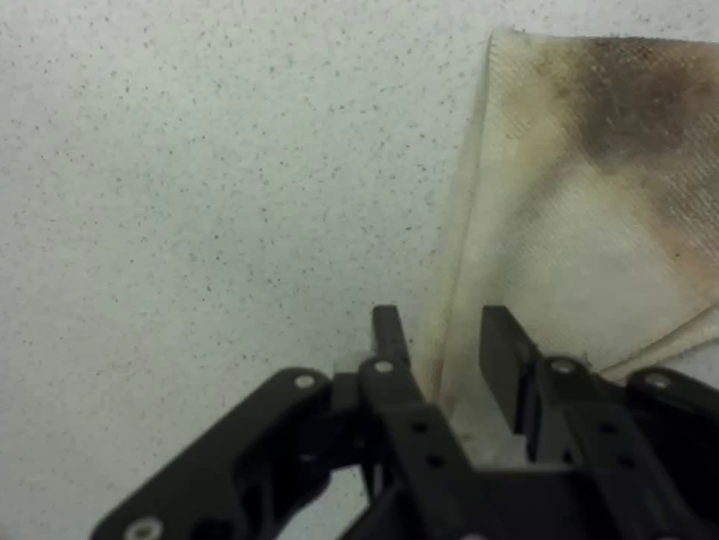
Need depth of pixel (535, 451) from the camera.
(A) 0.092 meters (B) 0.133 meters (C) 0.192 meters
B

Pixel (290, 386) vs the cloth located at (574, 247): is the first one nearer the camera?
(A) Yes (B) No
A

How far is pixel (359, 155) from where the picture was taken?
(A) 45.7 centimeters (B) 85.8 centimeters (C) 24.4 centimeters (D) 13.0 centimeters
C

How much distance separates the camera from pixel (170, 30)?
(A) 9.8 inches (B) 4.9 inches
A

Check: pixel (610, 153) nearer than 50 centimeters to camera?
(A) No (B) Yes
B

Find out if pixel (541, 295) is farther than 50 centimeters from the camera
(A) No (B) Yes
A

